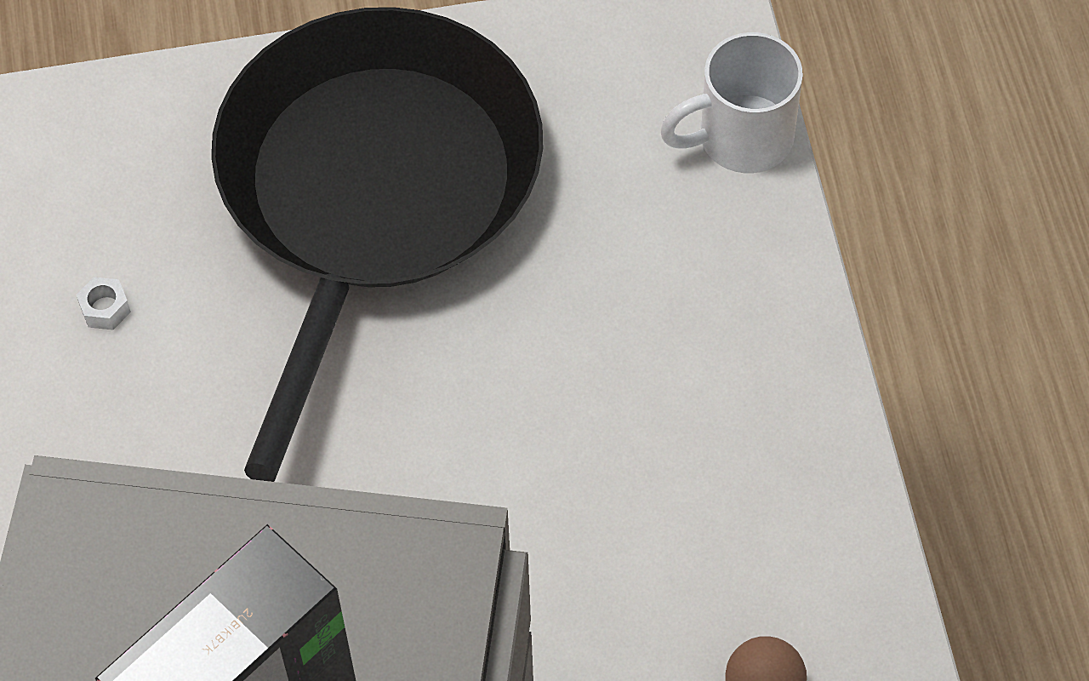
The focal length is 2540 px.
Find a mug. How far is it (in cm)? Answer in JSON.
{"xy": [749, 85], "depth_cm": 188.7}
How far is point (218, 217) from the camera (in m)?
1.855
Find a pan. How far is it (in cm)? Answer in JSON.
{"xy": [370, 166], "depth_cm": 187.1}
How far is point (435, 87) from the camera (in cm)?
190.5
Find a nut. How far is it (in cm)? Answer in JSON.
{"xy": [99, 292], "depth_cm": 181.6}
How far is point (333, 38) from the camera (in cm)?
189.5
